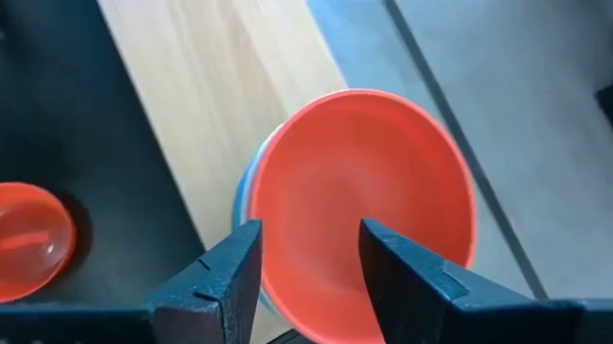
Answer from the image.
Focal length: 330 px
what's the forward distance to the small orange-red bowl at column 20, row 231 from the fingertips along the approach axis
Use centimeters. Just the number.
23.4
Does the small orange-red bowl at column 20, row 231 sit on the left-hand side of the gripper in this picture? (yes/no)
Yes
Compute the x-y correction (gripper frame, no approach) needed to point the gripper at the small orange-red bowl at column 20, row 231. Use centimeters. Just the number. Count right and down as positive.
(-31.9, 12.7)
